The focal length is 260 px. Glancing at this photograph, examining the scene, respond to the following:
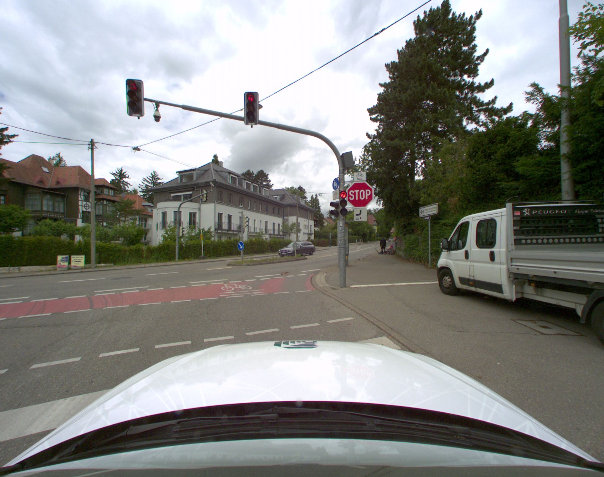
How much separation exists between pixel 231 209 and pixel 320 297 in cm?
3381

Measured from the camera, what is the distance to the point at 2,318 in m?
5.34

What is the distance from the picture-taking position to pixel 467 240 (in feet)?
21.4

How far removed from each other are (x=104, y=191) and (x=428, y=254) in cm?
5119

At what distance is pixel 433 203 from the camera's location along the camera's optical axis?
43.1 feet

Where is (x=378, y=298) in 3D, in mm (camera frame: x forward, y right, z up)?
(6955, 1982, -1551)

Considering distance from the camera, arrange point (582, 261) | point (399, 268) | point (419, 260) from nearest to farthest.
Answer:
point (582, 261) → point (399, 268) → point (419, 260)

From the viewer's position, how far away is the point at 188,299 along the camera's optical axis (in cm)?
698

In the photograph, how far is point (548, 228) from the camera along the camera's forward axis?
6.13 metres

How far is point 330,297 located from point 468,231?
12.2 ft

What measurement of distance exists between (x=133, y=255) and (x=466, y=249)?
25.1 metres

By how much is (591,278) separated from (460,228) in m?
3.35

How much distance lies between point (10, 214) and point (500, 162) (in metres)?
38.0

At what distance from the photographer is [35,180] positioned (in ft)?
130

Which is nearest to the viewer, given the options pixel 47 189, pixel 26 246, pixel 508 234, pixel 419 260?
pixel 508 234

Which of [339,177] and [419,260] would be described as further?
[419,260]

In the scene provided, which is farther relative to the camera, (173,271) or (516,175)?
(173,271)

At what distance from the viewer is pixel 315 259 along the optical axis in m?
21.7

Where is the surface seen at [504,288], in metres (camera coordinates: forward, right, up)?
(5.42, 4.02, -0.98)

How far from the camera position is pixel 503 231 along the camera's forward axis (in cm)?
544

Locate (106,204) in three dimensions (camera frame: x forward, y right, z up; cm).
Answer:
(4392, -3343, 571)

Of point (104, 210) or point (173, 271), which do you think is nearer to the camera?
point (173, 271)

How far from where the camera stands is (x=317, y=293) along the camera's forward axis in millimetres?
8042
